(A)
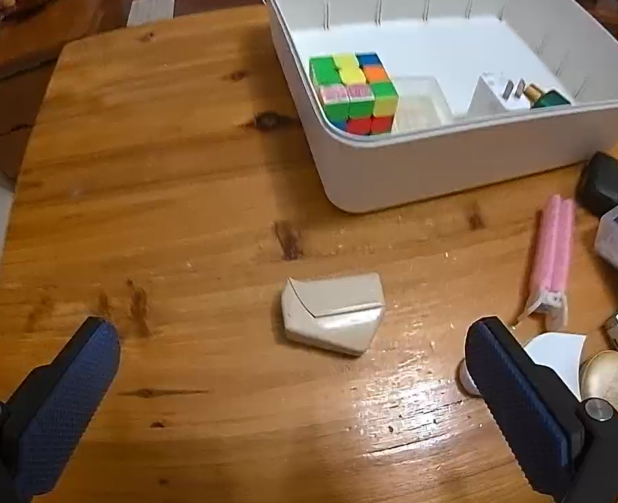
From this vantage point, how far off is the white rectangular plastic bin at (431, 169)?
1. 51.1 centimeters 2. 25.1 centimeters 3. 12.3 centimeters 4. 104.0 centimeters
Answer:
2
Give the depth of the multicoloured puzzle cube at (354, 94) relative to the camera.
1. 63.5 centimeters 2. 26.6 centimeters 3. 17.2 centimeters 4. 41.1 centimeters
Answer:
2
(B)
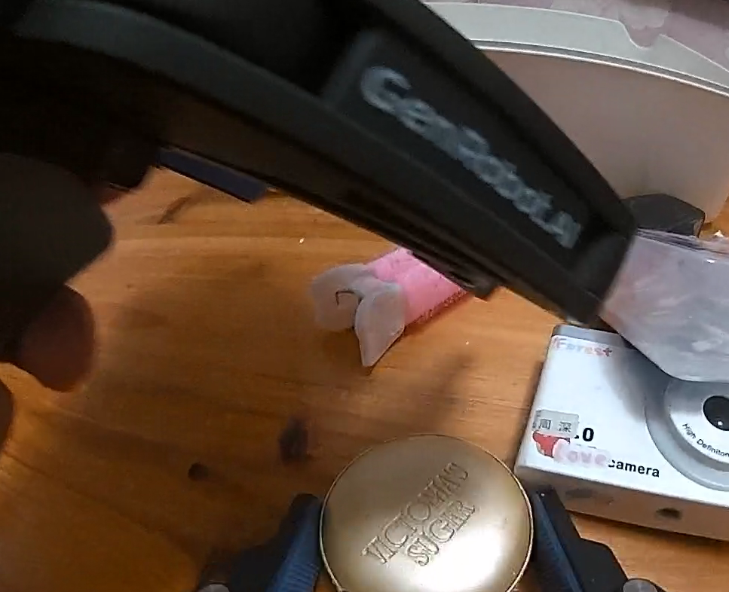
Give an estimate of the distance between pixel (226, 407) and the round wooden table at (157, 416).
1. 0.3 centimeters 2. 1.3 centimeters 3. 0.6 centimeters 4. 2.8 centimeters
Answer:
4
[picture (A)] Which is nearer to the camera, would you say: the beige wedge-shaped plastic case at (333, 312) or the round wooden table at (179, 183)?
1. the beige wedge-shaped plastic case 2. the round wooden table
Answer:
1
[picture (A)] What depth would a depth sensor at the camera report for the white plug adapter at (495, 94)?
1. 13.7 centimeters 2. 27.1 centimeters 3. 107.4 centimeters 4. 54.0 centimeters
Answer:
2
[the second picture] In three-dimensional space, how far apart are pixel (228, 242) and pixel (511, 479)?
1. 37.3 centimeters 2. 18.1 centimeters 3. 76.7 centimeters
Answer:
2
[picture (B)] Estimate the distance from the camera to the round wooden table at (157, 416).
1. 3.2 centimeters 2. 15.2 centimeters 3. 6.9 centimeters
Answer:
2
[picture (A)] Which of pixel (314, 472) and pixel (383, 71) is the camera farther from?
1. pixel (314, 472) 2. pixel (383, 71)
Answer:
2
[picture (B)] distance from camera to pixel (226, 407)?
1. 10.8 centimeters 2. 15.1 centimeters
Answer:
2
